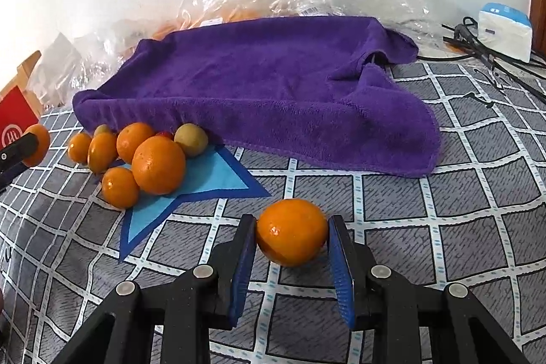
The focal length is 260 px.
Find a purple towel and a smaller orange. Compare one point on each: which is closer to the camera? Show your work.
Purple towel: at (270, 88), depth ≈ 24.2 cm
Smaller orange: at (292, 232), depth ≈ 10.4 cm
Compare the depths: 10.4 < 24.2
Closer to the camera: smaller orange
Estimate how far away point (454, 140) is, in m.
0.165
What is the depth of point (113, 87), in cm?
28.3
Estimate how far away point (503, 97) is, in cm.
19.3
